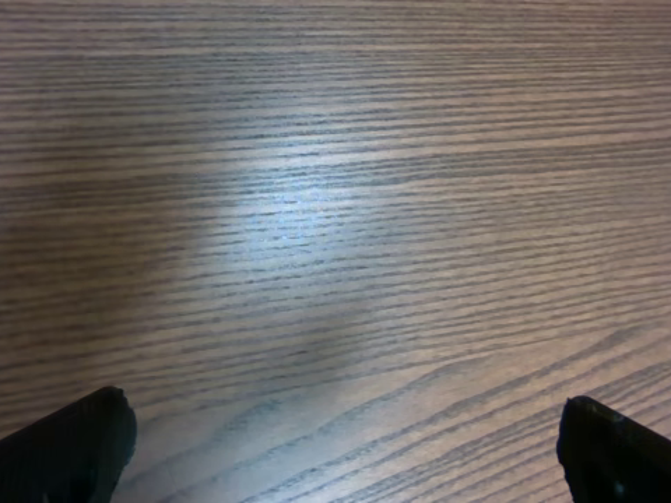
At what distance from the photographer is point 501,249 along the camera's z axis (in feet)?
0.673

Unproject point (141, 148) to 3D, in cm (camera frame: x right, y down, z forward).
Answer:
(-6.9, -3.7, 16.4)

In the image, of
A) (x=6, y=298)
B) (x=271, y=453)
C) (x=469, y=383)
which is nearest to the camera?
(x=6, y=298)

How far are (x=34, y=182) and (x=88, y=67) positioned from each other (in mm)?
44

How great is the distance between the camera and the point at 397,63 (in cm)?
18.6

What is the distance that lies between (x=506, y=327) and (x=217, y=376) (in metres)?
0.130

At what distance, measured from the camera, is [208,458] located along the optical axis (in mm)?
179

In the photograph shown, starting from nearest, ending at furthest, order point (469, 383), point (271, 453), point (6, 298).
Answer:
point (6, 298) < point (271, 453) < point (469, 383)

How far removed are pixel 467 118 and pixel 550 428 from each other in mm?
155

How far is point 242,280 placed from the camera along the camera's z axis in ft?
0.580

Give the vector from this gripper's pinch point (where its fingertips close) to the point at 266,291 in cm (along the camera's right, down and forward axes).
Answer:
(-2.9, -1.8, 8.4)

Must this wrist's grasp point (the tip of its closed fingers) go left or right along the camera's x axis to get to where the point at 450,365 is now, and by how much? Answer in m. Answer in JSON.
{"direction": "right", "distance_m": 0.050}

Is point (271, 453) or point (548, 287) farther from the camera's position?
point (548, 287)

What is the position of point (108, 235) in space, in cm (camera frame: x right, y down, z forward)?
(-8.1, -0.6, 16.3)

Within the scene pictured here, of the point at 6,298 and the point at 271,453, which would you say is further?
the point at 271,453

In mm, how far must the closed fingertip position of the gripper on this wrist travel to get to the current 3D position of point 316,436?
104

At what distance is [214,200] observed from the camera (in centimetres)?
17.2

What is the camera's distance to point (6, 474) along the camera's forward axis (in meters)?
0.063

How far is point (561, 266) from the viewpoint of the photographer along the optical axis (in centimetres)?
21.4

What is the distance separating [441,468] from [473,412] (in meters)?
0.029

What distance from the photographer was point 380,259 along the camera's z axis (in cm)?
19.1

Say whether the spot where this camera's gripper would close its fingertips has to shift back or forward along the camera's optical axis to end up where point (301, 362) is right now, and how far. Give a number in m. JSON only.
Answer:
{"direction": "forward", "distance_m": 0.090}

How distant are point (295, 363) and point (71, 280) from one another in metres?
0.088

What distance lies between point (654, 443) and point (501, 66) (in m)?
0.173

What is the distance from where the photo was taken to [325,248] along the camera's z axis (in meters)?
0.184

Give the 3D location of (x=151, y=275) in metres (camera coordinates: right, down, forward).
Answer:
(-0.067, 0.009, 0.168)

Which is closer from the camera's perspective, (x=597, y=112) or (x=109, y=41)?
(x=109, y=41)
